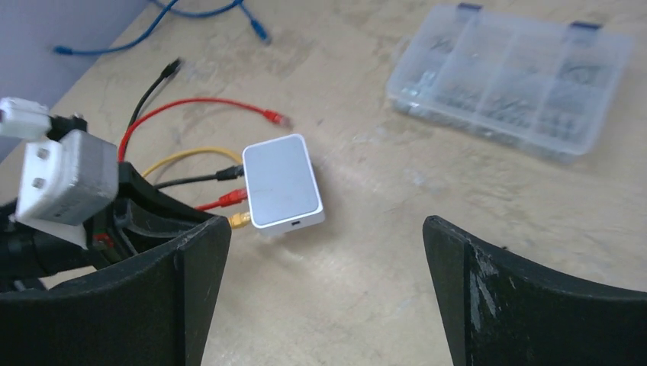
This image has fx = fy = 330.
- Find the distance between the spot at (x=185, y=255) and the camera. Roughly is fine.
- It's roughly 107mm from the lens.
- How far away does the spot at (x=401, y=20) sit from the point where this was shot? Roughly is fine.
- Somewhere near 453mm.
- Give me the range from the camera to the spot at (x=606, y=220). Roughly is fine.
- About 296mm.
